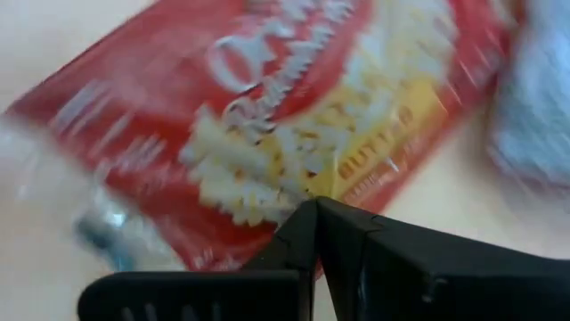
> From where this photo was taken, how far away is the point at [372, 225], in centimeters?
The camera is 7.1 cm from the point at [372, 225].
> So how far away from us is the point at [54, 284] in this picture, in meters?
Close to 0.095 m.
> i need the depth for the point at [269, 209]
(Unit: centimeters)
About 10.7 cm from the camera.
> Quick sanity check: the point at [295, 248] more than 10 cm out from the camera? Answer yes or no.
No.
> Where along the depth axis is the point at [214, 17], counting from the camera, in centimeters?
Approximately 10.5 cm.
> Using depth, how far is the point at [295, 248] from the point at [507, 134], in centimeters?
That's roughly 12.3 cm.
